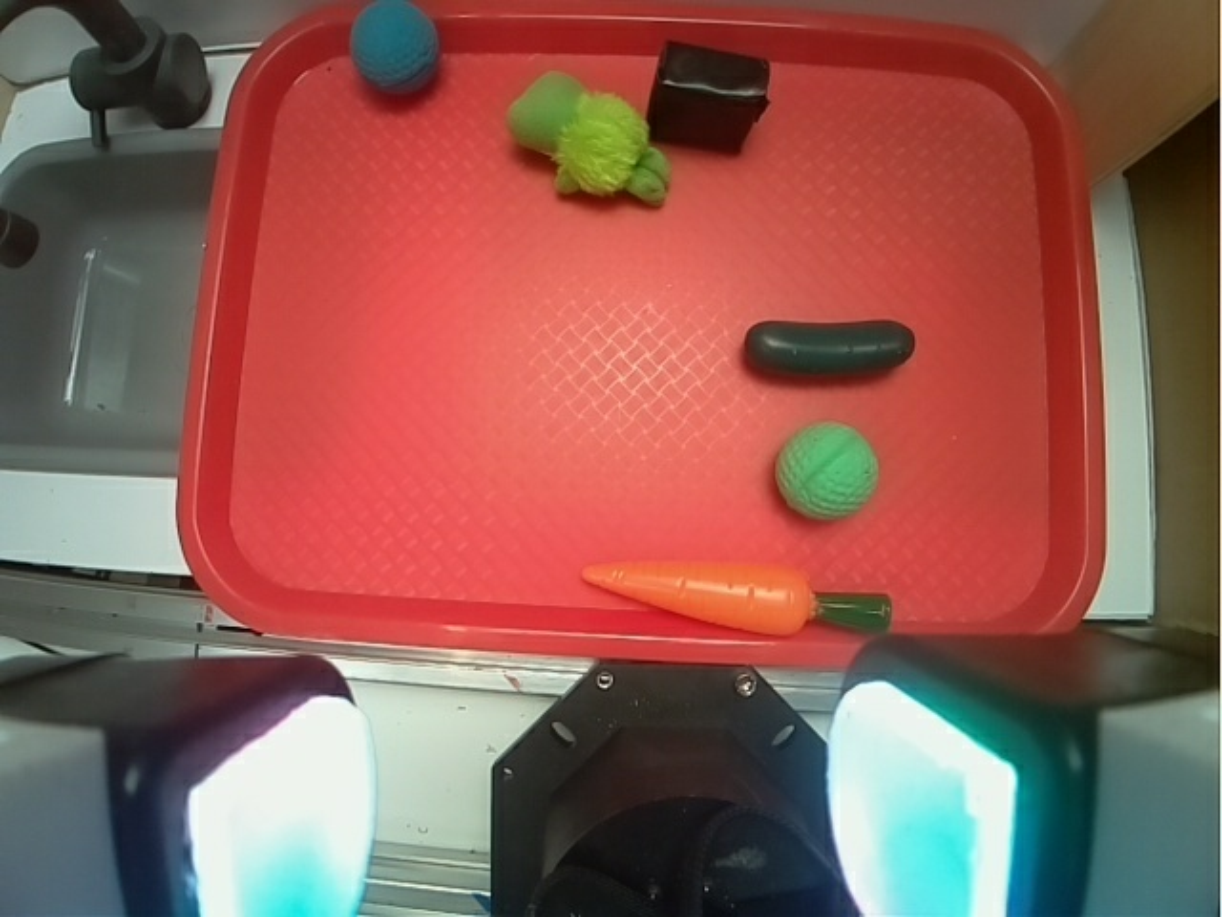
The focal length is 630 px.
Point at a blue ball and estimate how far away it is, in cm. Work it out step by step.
Position in the image: (394, 42)
Endpoints: (350, 47), (440, 47)
Span in the image = 440 - 350 = 90 px
Actual span ~ 4.2 cm
Depth = focal length * actual span / span in the image = 630 * 4.2 / 90 = 29.4 cm
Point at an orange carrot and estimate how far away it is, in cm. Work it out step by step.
Position in the image: (709, 595)
Endpoints: (610, 591), (891, 607)
Span in the image = sqrt((891 - 610)**2 + (607 - 591)**2) = 281 px
Actual span ~ 12.1 cm
Depth = focal length * actual span / span in the image = 630 * 12.1 / 281 = 27.1 cm
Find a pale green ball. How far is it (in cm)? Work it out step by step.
Position in the image: (829, 472)
Endpoints: (776, 471), (879, 471)
Span in the image = 879 - 776 = 103 px
Actual span ~ 4.1 cm
Depth = focal length * actual span / span in the image = 630 * 4.1 / 103 = 25.1 cm
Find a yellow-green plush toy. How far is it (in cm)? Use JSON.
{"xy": [587, 136], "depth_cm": 27.4}
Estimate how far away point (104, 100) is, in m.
0.297
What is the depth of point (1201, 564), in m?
0.263
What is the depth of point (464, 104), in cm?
31.2
